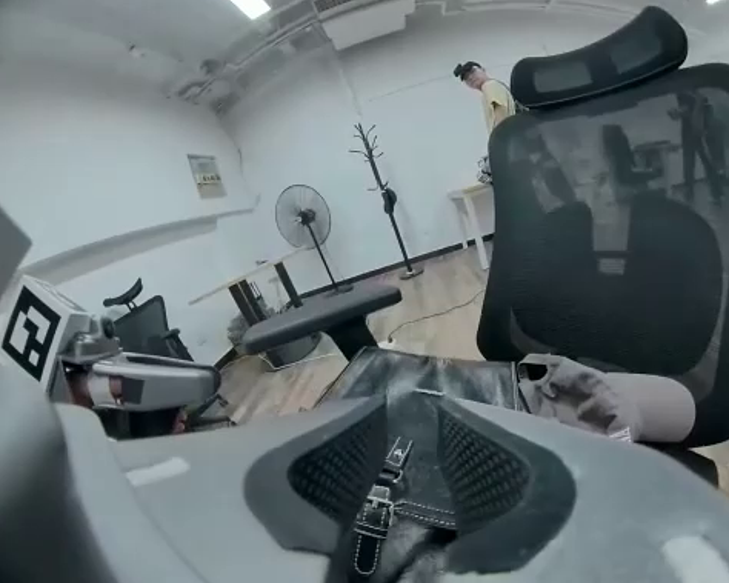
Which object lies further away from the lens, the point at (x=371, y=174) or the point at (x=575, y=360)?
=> the point at (x=371, y=174)
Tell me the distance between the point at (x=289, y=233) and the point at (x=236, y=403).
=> 1.98 m
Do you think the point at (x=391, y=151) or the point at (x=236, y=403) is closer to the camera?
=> the point at (x=236, y=403)
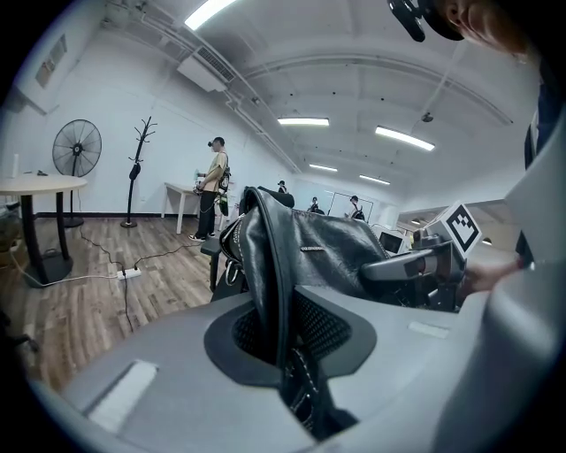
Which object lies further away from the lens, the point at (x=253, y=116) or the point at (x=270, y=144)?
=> the point at (x=270, y=144)
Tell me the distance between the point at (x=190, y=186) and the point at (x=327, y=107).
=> 3.87 m
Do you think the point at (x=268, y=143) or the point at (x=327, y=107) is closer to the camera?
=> the point at (x=327, y=107)
